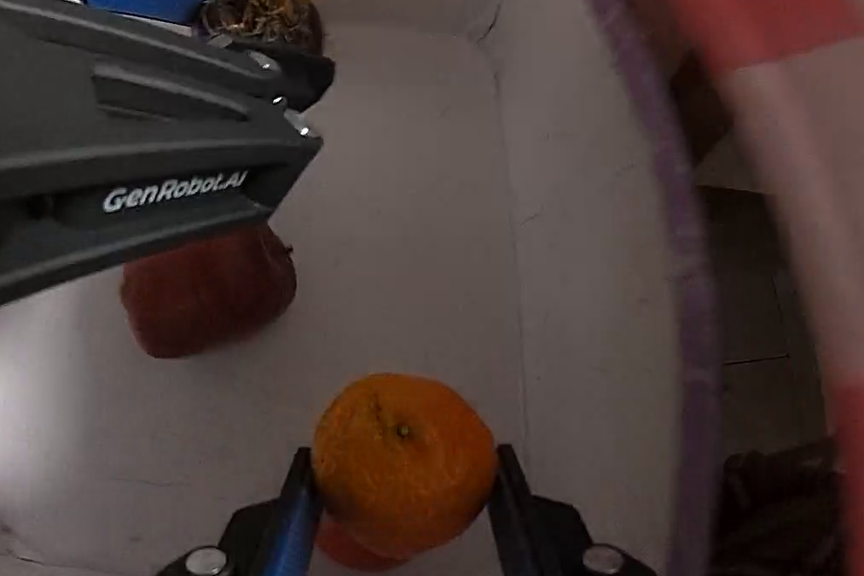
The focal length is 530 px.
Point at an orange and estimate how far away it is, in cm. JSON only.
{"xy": [403, 459], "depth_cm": 9.7}
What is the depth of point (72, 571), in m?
0.185
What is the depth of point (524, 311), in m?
0.231
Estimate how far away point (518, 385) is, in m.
0.226
